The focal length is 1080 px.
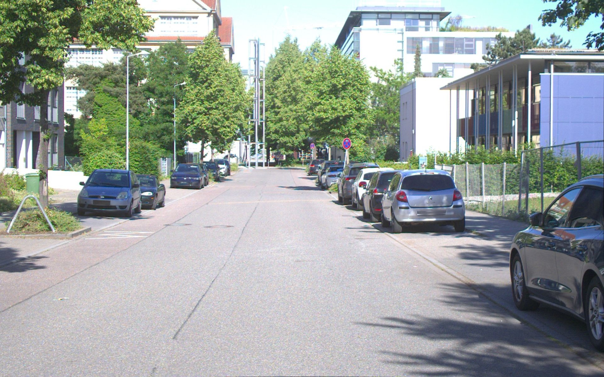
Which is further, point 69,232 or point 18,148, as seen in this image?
point 18,148

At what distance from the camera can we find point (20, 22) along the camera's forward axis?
23.1 m

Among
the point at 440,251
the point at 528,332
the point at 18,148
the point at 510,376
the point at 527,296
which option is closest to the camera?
the point at 510,376

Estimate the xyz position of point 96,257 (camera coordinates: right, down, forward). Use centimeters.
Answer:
(-363, 129, 1923)

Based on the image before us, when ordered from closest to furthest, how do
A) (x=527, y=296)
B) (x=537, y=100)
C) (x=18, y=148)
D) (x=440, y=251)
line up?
1. (x=527, y=296)
2. (x=440, y=251)
3. (x=18, y=148)
4. (x=537, y=100)

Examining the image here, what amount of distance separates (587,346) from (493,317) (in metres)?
2.04

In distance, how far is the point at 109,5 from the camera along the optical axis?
2526 cm

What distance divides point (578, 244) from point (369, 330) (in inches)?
84.3

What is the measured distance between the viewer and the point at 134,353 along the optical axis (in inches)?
358

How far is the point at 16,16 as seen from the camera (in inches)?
908

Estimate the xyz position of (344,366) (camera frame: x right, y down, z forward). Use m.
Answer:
(0.35, 1.43, 8.54)

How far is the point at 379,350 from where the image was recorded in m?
9.25

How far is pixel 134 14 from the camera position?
25.0m

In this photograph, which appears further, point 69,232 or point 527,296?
point 69,232

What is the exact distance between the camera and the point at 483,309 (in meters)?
12.1

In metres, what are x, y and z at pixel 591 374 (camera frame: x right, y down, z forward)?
(2.25, 1.46, 8.30)

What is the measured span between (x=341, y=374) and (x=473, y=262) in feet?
31.7

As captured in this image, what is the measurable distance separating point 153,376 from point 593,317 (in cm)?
393

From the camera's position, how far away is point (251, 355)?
8.91m

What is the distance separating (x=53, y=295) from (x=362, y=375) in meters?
6.31

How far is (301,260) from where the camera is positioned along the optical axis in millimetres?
18441

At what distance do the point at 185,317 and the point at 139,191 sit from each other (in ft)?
74.5

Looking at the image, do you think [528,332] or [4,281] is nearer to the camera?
[528,332]
